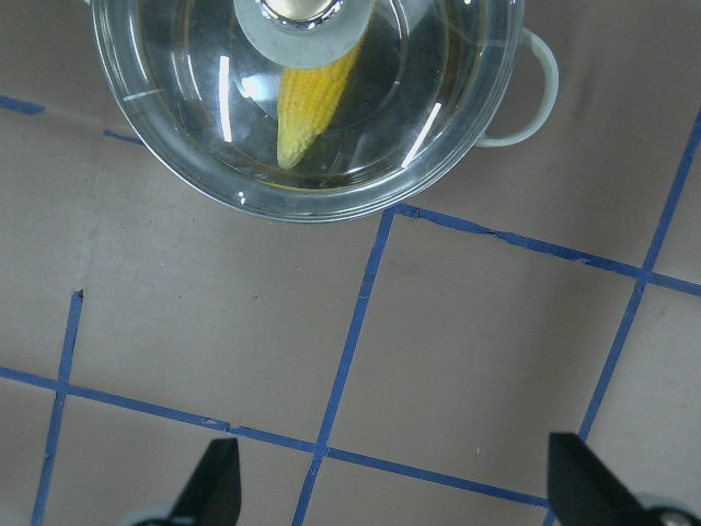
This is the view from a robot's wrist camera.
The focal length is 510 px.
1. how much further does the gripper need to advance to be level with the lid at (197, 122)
191 mm
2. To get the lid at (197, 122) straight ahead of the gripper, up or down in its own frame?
up
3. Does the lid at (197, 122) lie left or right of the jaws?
left
